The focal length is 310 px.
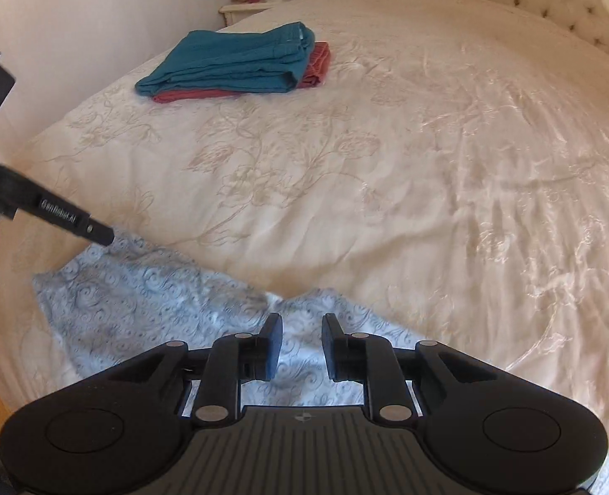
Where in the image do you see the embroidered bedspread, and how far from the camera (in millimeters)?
[389,180], 328 millimeters

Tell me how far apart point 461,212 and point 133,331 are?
33.9 centimetres

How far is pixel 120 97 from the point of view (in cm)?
47.8

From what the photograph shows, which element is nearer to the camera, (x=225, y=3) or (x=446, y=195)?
(x=446, y=195)

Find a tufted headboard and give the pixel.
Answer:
[556, 1]

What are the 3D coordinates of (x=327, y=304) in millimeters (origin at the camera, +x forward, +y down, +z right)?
(215, 40, 16)

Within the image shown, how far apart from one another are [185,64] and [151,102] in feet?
0.322

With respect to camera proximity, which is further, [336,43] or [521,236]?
[336,43]

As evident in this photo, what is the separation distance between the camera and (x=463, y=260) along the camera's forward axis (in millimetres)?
263

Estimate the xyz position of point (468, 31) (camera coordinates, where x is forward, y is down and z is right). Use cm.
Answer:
(72.9, -70.7, 53.7)

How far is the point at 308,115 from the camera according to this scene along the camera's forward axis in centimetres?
40.6

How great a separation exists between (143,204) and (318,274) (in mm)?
225

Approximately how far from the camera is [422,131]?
374 millimetres

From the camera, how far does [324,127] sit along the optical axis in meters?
0.385

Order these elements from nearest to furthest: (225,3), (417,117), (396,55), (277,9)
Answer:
(417,117) < (396,55) < (277,9) < (225,3)

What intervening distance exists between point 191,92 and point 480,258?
0.516m

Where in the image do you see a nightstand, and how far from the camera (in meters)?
(255, 2), 1.322 meters

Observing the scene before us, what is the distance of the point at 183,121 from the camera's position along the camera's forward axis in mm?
427

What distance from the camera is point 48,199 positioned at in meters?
0.144

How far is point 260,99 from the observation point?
1.473 ft
